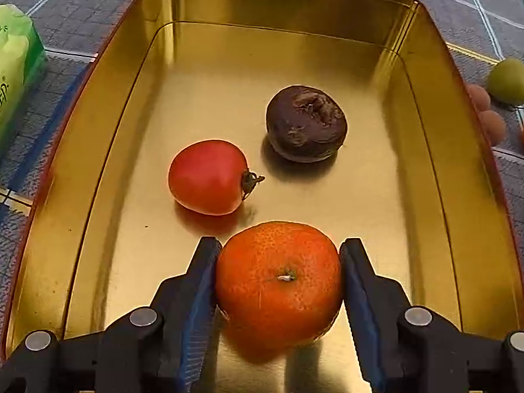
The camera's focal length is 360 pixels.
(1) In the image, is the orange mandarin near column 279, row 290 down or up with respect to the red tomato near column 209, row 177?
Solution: Down
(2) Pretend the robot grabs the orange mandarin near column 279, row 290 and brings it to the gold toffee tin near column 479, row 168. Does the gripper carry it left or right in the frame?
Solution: Right
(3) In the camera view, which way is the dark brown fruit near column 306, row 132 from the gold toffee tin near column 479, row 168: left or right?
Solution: Left
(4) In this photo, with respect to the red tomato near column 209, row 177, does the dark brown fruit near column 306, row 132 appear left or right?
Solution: Right
